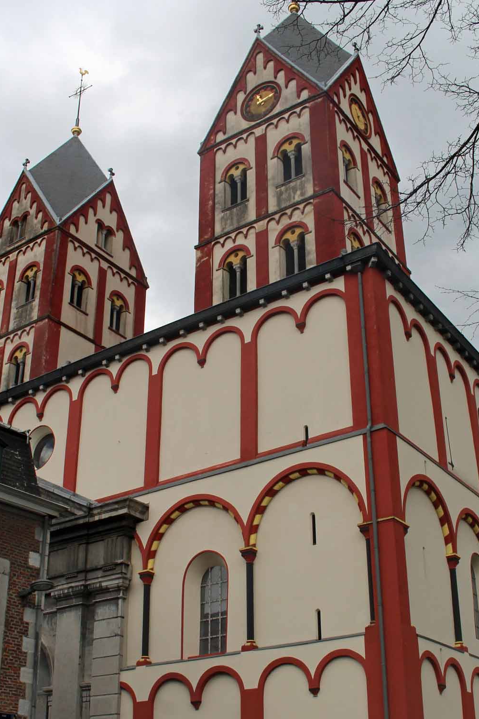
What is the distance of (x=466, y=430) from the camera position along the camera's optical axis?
24.5 meters

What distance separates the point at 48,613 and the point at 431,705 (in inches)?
410

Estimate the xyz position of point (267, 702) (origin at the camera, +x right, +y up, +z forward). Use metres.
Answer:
(0.59, -7.17, 18.12)

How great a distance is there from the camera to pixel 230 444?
21.9m

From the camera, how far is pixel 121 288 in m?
36.2

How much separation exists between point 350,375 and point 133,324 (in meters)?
17.1

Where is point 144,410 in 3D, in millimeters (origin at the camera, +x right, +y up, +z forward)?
(-2631, -1417, 24538)

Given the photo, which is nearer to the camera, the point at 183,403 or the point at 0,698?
the point at 0,698

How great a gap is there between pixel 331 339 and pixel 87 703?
10.6 m

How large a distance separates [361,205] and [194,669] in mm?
16522

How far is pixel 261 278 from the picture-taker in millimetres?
28081

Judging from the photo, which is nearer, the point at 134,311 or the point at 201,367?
the point at 201,367

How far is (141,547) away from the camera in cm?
2206

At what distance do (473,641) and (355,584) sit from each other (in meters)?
4.81

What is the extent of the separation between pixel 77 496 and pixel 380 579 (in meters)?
10.1

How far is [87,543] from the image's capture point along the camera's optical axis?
2295 cm

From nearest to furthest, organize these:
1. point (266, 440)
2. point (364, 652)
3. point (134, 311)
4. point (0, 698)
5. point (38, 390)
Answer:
point (0, 698)
point (364, 652)
point (266, 440)
point (38, 390)
point (134, 311)

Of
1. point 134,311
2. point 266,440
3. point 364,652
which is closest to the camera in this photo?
point 364,652

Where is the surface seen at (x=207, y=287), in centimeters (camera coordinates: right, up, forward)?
(-106, 236, 2956)

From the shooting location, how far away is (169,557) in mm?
21547

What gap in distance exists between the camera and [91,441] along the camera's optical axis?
2547 centimetres

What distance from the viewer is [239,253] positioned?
96.6ft

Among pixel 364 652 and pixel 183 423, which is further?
pixel 183 423
